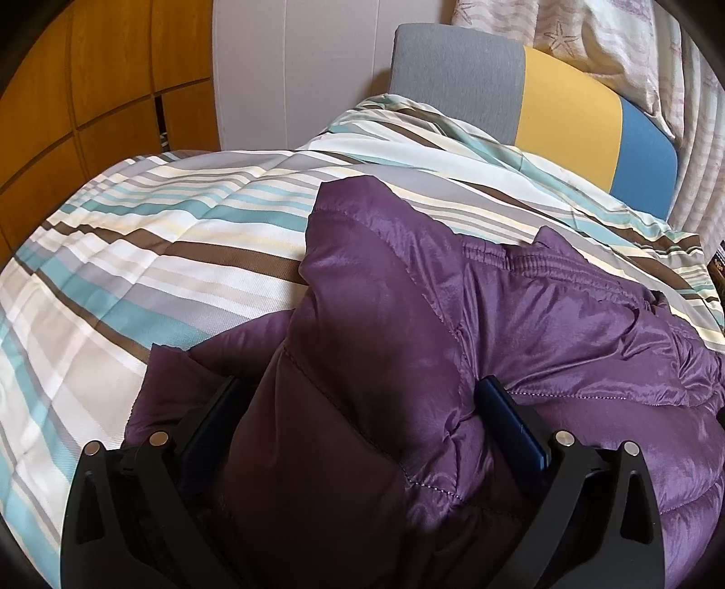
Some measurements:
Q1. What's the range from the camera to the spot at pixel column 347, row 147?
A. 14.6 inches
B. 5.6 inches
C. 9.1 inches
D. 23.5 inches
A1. A

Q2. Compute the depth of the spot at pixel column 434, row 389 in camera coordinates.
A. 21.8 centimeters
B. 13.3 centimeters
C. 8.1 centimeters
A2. C

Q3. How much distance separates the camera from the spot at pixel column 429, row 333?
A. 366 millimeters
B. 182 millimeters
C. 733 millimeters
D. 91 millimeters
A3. D

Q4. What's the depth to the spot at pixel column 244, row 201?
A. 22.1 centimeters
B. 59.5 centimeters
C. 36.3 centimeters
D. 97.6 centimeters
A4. A

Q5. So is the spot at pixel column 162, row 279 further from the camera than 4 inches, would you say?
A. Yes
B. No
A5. A

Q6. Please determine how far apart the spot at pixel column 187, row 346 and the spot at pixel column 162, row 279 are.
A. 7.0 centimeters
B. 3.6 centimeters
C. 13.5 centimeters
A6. A

